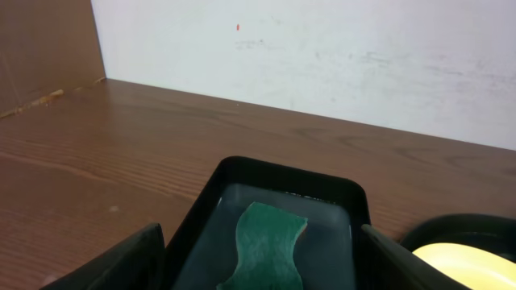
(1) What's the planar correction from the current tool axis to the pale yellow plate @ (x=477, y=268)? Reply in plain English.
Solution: Jog 22.9 cm to the right and 16.3 cm down.
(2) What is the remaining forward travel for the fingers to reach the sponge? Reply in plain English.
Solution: 13.5 cm ahead.
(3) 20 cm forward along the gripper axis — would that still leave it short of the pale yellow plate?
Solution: No.
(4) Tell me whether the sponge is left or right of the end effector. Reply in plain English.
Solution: Easy: right.
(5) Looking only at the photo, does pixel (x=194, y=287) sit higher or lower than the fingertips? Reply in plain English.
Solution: In the photo, pixel (x=194, y=287) appears lower than the fingertips.
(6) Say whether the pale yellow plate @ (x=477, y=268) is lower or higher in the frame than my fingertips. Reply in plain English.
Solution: The pale yellow plate @ (x=477, y=268) is lower in the frame.
